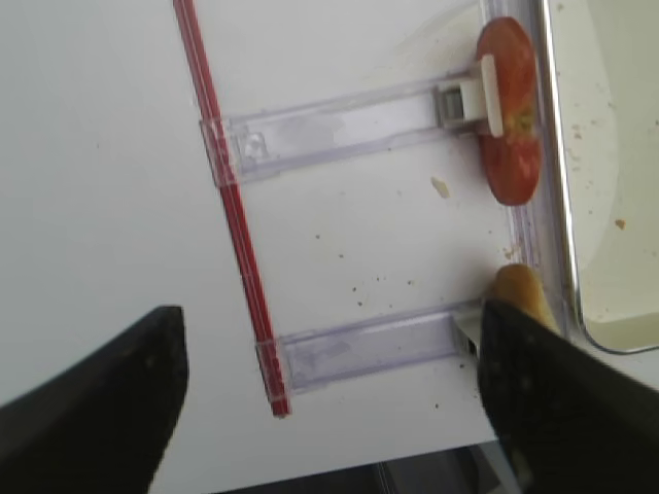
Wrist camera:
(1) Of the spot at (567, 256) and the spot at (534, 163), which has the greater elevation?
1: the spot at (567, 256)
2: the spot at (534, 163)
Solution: 2: the spot at (534, 163)
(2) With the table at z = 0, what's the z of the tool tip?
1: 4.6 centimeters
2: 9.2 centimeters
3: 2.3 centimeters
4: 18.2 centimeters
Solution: 4: 18.2 centimeters
